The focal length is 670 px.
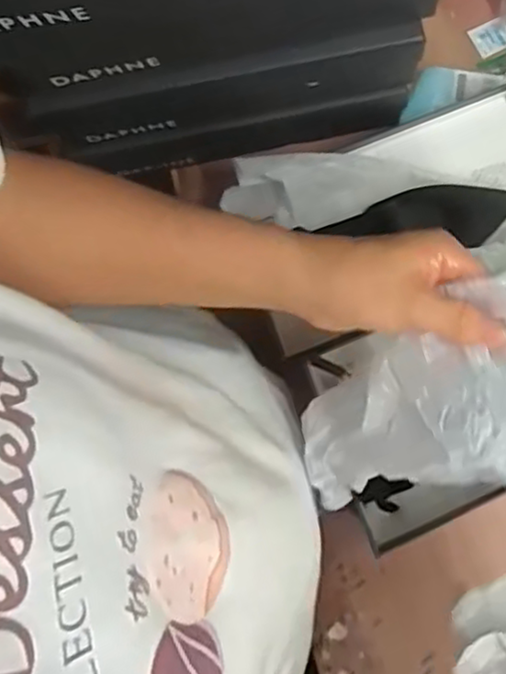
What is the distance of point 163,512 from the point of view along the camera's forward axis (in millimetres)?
324

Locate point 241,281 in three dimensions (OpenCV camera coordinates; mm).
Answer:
(-5, -33, 378)

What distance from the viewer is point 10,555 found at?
262 mm

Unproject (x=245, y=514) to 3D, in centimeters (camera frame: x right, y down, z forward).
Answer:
(0.1, 8.2, 37.8)

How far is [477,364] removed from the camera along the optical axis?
1.242ft

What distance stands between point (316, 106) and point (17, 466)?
1.305ft

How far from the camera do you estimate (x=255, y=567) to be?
0.38 meters

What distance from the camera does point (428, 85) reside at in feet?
2.02

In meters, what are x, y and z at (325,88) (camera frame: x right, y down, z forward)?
(0.057, -0.205, 0.526)

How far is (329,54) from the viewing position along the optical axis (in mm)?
468

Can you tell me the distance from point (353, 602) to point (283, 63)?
1.493 ft

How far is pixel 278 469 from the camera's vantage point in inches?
16.93

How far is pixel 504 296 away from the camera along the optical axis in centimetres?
35.7

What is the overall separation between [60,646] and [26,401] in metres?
0.08

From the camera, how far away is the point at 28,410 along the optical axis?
278 mm

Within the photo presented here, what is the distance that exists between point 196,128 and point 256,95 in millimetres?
72
